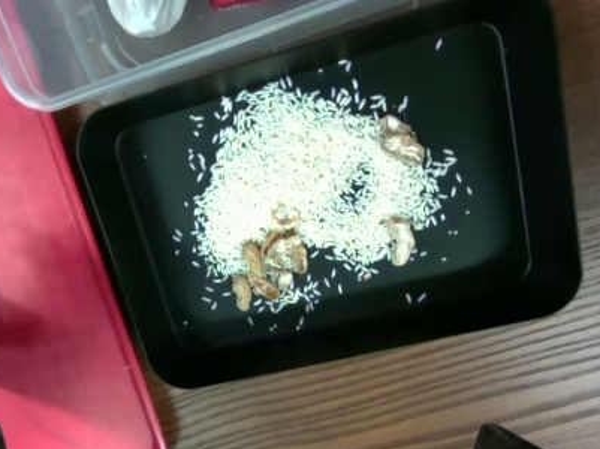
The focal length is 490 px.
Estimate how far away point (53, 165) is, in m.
0.332
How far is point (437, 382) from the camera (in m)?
0.343
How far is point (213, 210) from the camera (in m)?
0.328
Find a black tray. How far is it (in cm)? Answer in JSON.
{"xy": [484, 92], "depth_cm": 29.2}
